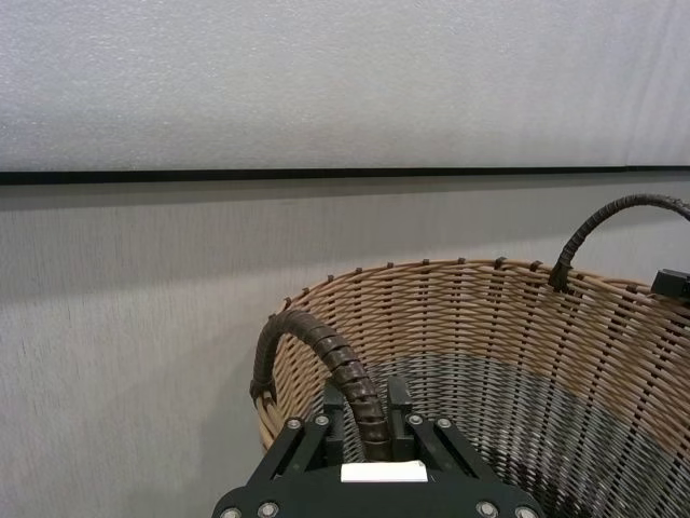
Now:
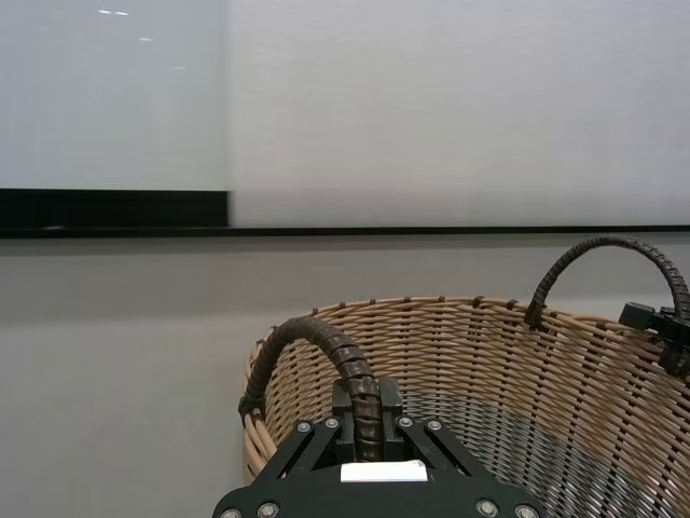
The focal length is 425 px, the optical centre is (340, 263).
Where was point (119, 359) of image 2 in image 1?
[137, 288]
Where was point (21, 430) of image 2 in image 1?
[41, 352]
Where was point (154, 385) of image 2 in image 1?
[173, 317]
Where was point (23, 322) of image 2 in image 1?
[40, 242]
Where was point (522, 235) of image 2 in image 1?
[555, 186]
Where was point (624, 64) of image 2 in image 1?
out of view
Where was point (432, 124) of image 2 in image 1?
[473, 54]
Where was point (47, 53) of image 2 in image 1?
out of view
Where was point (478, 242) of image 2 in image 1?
[509, 190]
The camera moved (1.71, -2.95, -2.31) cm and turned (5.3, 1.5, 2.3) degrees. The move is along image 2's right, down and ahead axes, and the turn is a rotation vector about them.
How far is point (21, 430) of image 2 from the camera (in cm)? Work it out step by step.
In image 1: (41, 352)
Lens distortion: small
Without the rotation = (41, 352) rotated by (-5.3, -1.5, -2.3) degrees = (21, 409)
Parallax in y = 409 − 430 = -21 px
Pixels from centre = 409 − 263 = 146 px
Depth = (focal length × move down − pixels from centre × move ahead) ÷ parallax = (425 × (-2.95) − 146 × (-2.31)) ÷ (-21) = (-1253.75 − (-337.26)) ÷ (-21) = -916.49 ÷ (-21) = 43.6 cm
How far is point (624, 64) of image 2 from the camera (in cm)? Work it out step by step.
In image 1: out of view, so can't triangulate
Estimated depth ≈ 74.8 cm
